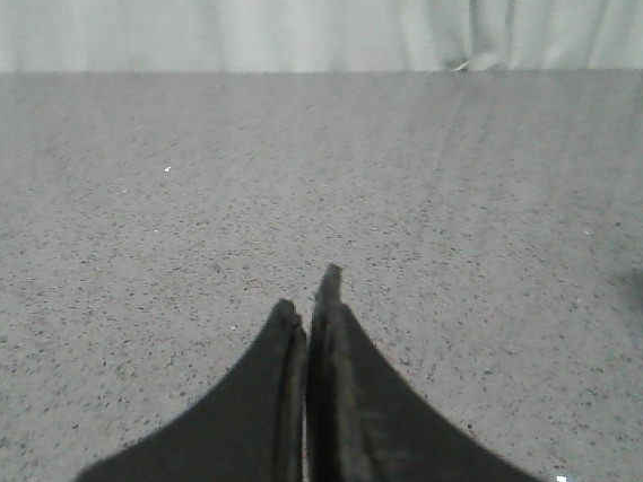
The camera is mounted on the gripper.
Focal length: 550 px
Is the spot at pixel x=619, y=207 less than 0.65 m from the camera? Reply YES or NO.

YES.

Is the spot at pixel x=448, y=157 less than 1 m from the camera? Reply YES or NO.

YES.

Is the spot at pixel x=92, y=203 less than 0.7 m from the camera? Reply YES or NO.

YES.

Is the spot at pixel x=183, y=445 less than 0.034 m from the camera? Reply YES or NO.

NO.

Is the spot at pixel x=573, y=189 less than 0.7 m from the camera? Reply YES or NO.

YES.

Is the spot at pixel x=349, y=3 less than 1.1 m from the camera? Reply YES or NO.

YES.

